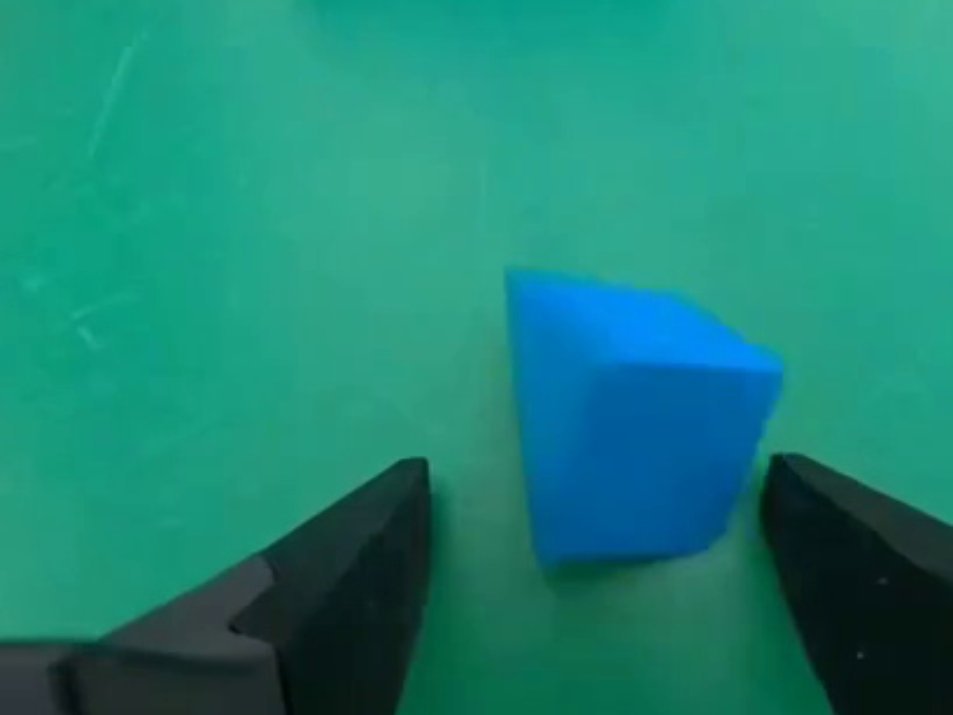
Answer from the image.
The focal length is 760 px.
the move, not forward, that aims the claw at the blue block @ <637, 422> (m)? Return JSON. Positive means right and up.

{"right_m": 0.004, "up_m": 0.014}

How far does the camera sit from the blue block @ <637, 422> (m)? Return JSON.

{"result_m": 0.097}

